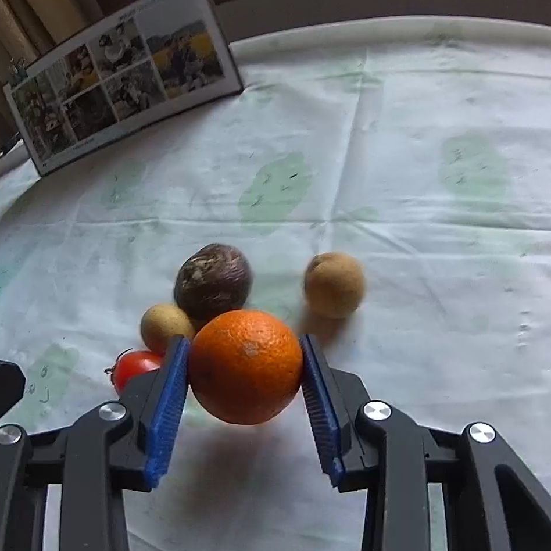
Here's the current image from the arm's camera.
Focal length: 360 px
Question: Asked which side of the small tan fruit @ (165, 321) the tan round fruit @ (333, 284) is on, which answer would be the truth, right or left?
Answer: Right

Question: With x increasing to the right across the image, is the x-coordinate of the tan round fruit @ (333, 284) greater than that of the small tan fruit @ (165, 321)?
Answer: Yes

